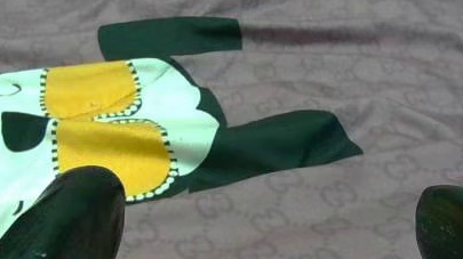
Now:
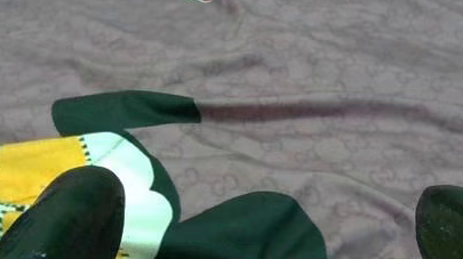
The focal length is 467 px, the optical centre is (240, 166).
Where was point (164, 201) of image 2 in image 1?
[210, 117]
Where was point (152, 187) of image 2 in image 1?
[198, 107]
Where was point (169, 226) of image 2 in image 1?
[217, 135]
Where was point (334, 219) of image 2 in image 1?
[372, 134]
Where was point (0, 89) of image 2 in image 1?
[45, 19]
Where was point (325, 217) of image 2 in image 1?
[364, 131]
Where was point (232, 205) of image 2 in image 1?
[274, 120]
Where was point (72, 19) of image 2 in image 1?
out of view
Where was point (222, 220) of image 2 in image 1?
[265, 132]
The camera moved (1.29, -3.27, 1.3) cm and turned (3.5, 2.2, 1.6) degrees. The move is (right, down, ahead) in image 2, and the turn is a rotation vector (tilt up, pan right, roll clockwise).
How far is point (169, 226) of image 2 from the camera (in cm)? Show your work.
Same point in image 1: (217, 135)
Lens distortion: small
With the camera's turn undone = (217, 135) rotated by (-3.5, -2.2, -1.6) degrees = (199, 164)
Parallax in y = 164 - 226 = -62 px
Pixels from centre = 164 - 166 = -2 px
Depth = (focal length * move down - pixels from centre * move ahead) / parallax = (467 * (-3.27) - (-2) * 1.3) / (-62) = (-1527.09 - (-2.6)) / (-62) = -1524.49 / (-62) = 24.6 cm
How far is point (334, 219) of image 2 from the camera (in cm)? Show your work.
Same point in image 1: (372, 134)
Lens distortion: small
With the camera's turn undone = (372, 134) rotated by (-3.5, -2.2, -1.6) degrees = (352, 159)
Parallax in y = 159 - 219 = -60 px
Pixels from centre = 159 - 166 = -7 px
Depth = (focal length * move down - pixels from centre * move ahead) / parallax = (467 * (-3.27) - (-7) * 1.3) / (-60) = (-1527.09 - (-9.1)) / (-60) = -1517.99 / (-60) = 25.3 cm
